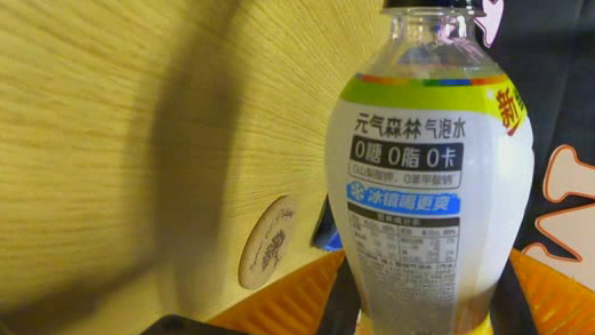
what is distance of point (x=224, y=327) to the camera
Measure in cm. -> approximately 9.0 centimetres
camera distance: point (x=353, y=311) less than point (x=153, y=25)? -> no
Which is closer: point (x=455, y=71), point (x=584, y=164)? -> point (x=455, y=71)
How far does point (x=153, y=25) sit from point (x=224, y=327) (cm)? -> approximately 8.7 centimetres
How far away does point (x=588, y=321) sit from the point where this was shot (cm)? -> approximately 7.1 centimetres
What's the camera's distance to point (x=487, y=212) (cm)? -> approximately 7.9 centimetres
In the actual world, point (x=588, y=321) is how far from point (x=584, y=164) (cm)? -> approximately 65.9 centimetres
